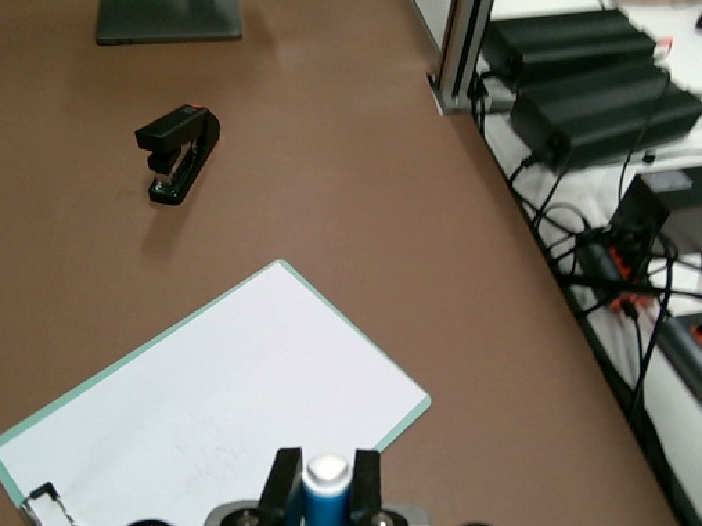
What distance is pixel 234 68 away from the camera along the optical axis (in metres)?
0.792

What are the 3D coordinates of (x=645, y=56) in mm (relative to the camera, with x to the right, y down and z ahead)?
(451, -316, 816)

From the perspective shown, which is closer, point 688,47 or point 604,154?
point 604,154

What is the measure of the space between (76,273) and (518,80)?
24.97 inches

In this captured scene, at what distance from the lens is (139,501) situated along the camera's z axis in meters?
0.411

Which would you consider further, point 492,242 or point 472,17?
point 472,17

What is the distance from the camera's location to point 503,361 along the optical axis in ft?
1.683

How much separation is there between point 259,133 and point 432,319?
1.123ft

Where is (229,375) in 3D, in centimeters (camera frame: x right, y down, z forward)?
(-11.0, 10.3, 48.4)

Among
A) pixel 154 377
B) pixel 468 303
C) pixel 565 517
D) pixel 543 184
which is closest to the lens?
pixel 565 517

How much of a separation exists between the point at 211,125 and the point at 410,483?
18.59 inches

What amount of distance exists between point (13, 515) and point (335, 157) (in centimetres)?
49.3

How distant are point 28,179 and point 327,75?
0.417 metres

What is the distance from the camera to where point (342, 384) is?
0.486 metres

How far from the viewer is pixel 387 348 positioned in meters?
0.515

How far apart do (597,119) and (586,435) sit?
0.416m

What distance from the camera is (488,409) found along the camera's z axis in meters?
0.481

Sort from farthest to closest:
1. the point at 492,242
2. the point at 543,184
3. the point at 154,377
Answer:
the point at 543,184, the point at 492,242, the point at 154,377

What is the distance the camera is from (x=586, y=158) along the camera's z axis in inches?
27.13

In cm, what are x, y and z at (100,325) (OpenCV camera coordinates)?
(-23.8, 6.0, 51.1)

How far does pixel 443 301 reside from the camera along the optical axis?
55.5 centimetres

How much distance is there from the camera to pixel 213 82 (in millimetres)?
767

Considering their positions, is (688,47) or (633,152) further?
(688,47)
